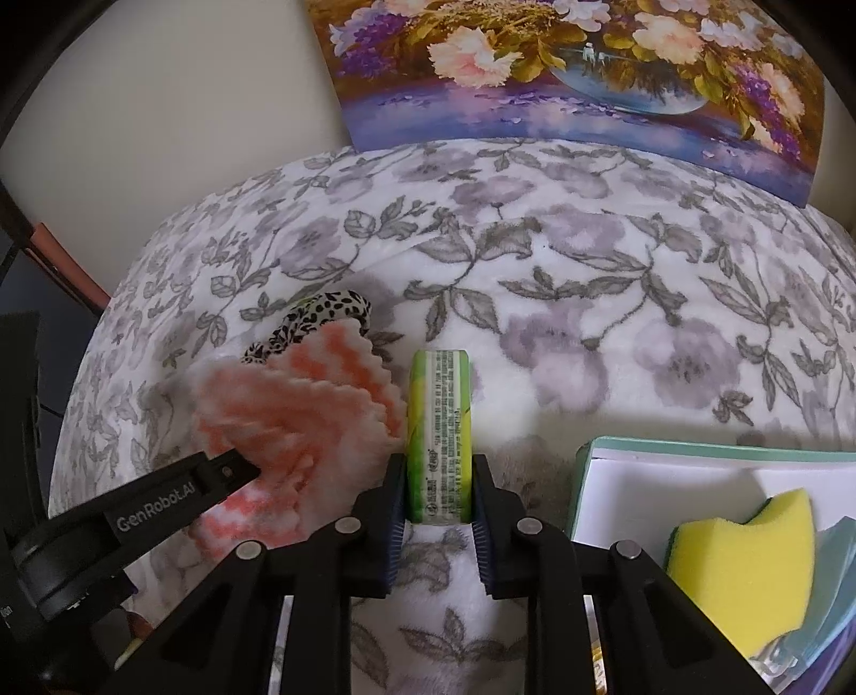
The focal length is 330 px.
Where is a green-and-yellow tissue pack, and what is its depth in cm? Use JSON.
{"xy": [440, 428], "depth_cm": 10.9}
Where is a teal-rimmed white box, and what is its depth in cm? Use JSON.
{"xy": [669, 455], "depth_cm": 11.2}
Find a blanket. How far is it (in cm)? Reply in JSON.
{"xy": [589, 300], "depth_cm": 17.0}
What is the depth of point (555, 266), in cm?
18.4
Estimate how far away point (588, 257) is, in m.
0.182
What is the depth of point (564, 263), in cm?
18.4
